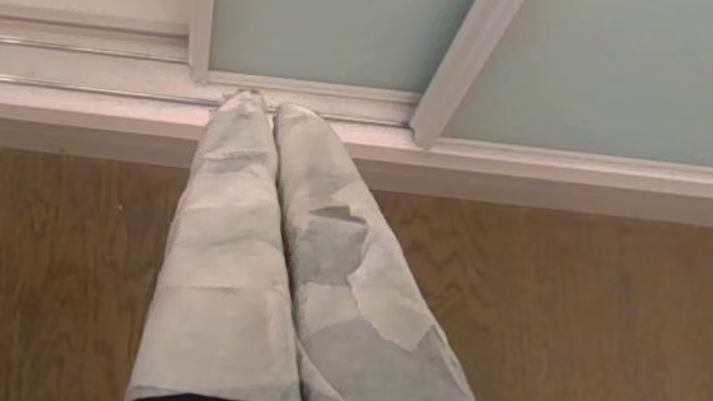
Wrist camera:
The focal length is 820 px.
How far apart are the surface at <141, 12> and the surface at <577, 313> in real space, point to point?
Somewhere around 47.6cm.
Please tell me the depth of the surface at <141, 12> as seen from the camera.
I'd say 72.3cm.
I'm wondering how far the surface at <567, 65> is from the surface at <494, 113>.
Around 7.8cm.
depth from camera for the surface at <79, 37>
The depth is 70.7cm.
